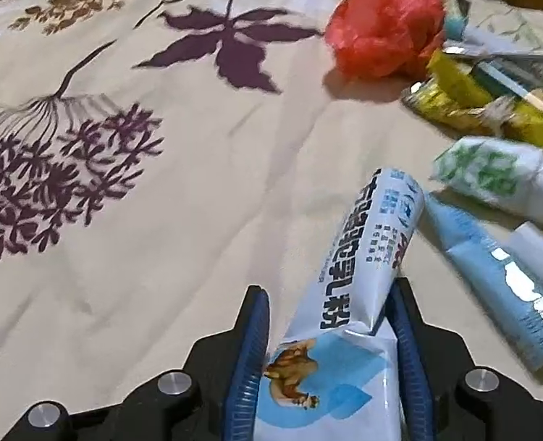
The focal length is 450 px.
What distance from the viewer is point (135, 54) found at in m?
0.270

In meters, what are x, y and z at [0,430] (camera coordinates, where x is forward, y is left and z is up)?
(0.116, 0.092, -0.070)

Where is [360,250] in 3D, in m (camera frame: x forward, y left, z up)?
(0.113, -0.023, -0.008)

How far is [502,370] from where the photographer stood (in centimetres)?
12.6

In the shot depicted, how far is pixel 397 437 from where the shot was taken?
7.8 centimetres

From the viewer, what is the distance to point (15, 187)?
19.0 cm

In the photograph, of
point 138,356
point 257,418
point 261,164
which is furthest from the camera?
point 261,164

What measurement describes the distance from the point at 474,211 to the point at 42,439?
6.73 inches

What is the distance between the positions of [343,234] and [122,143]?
134 millimetres

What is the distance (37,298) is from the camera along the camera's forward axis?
0.497ft

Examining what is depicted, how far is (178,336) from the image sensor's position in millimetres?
142

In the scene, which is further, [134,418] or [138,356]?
[138,356]

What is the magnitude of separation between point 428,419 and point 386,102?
188 mm

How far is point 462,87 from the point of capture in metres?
0.206

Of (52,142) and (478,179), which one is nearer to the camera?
(478,179)

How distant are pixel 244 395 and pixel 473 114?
0.176 meters

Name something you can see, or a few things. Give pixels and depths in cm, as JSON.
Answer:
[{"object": "white-and-blue powder pouch", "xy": [377, 230], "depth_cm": 11.6}, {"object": "floral cloth", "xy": [44, 282], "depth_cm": 15.7}]

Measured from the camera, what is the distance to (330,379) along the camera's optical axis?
89 millimetres
